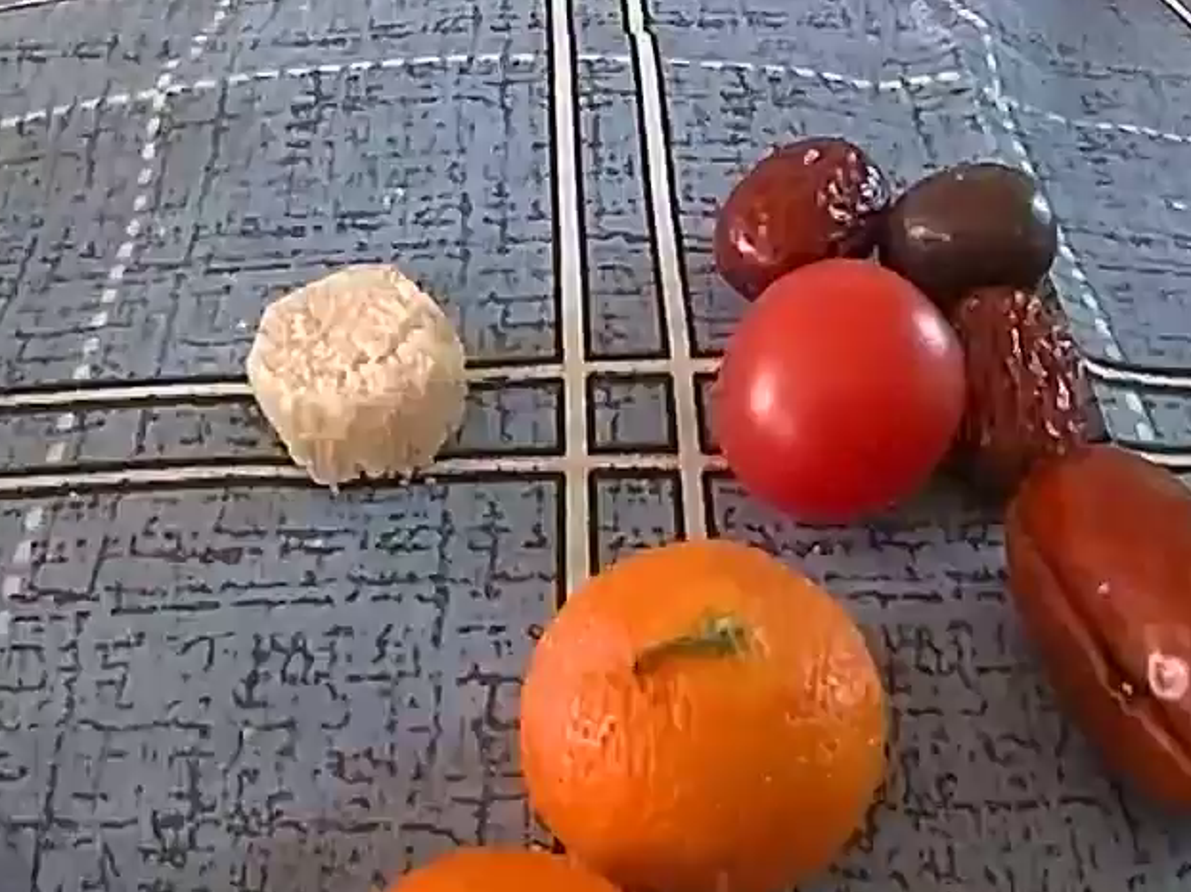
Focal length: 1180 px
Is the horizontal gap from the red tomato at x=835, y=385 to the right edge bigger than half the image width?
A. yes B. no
B.
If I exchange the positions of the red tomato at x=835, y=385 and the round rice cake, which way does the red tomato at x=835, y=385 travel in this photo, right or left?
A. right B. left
B.
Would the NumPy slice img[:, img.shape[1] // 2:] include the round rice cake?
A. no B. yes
A.
